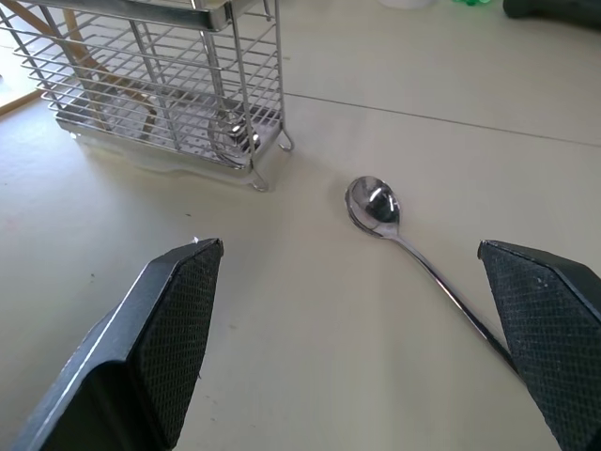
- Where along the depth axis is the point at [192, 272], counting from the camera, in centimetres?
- about 8.0 centimetres
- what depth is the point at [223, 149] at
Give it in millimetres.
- about 303 millimetres
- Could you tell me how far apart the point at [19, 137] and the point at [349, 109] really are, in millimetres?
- about 328 millimetres
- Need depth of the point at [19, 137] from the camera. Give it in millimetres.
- about 362 millimetres
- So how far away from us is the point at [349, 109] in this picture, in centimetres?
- about 36.4 centimetres
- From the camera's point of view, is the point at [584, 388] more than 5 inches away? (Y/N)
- N
